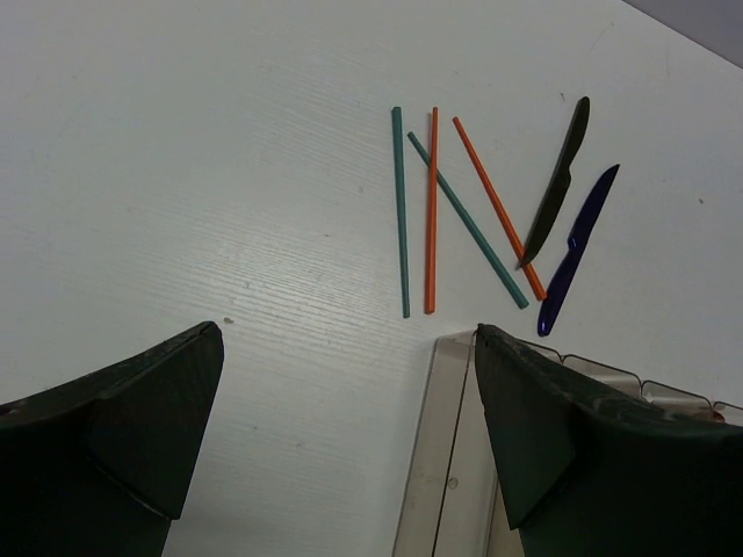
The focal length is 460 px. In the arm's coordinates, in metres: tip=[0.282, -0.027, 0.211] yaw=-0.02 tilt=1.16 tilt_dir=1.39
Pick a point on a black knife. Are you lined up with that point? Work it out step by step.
Black knife: at (558, 186)
Going straight down, the gripper lands at: (265, 369)
Error right in the image ≈ 0.271 m
Error up in the image ≈ 0.181 m
Image right, in the arm's axes = (cos(yaw), sin(yaw)) = (cos(-0.02), sin(-0.02)) = (1.000, -0.020)
Image up, in the arm's axes = (-sin(yaw), cos(yaw)) = (0.020, 1.000)
Move = error right × image right + error up × image up = 0.271 × (1.000, -0.020) + 0.181 × (0.020, 1.000) = (0.275, 0.176) m
Goal = tip + move = (0.282, -0.027) + (0.275, 0.176) = (0.557, 0.149) m
Length of the move = √(0.275² + 0.176²) = 0.326 m
Lined up (within 0.02 m)? 0.326 ≥ 0.02, so no
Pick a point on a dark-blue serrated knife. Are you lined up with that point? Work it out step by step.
Dark-blue serrated knife: at (589, 214)
Going straight down, the gripper lands at: (265, 369)
Error right in the image ≈ 0.309 m
Error up in the image ≈ 0.159 m
Image right, in the arm's axes = (cos(yaw), sin(yaw)) = (cos(-0.02), sin(-0.02)) = (1.000, -0.020)
Image up, in the arm's axes = (-sin(yaw), cos(yaw)) = (0.020, 1.000)
Move = error right × image right + error up × image up = 0.309 × (1.000, -0.020) + 0.159 × (0.020, 1.000) = (0.312, 0.153) m
Goal = tip + move = (0.282, -0.027) + (0.312, 0.153) = (0.594, 0.126) m
Length of the move = √(0.312² + 0.153²) = 0.347 m
Lined up (within 0.02 m)? 0.347 ≥ 0.02, so no
